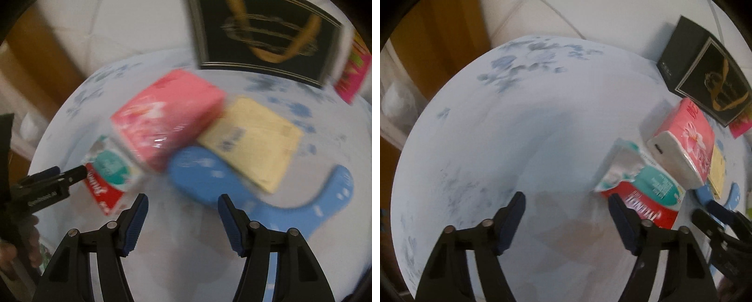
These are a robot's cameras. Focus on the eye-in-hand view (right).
The round counter at (524, 130) is how far from the camera? I need it in inches. A rough figure will do. Return JSON.
Answer: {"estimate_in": 6}
The red-green packet at (642, 193) is how far from the camera? I need it in inches. A rough figure will do. Return JSON.
Answer: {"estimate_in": 5}
The spot at pixel (510, 226) is how far from the camera? I need it in inches. A rough figure will do. Return JSON.
Answer: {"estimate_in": 3}
The spot at pixel (473, 77) is how far from the camera? I need it in inches. A rough figure will do. Return JSON.
Answer: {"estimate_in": 8}
